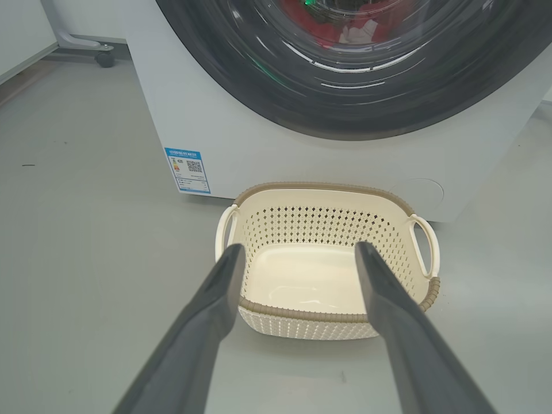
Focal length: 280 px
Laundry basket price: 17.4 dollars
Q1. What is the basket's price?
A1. 17.4 dollars

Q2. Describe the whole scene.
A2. A white front-loading washing machine with a dark round door stands on a grey floor, with something red visible inside. A cream basket with a brown rim and two handles sits in front of it. Two dark gripper fingers reach in from the bottom of the view.

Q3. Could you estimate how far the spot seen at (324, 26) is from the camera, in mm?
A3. Around 358 mm.

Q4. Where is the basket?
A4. The basket is on the floor in front of the washing machine.

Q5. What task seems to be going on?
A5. Doing laundry

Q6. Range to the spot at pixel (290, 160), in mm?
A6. 460 mm or so.

